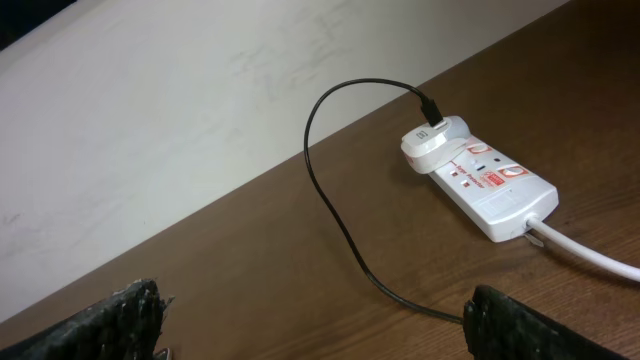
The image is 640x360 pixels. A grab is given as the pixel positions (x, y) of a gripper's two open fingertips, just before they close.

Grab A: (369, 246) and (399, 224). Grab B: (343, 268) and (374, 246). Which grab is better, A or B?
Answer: B

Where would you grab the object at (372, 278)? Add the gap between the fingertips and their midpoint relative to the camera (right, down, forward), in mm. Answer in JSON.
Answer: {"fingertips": [[345, 259], [367, 245]], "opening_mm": 27, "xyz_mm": [42, 79, 349]}

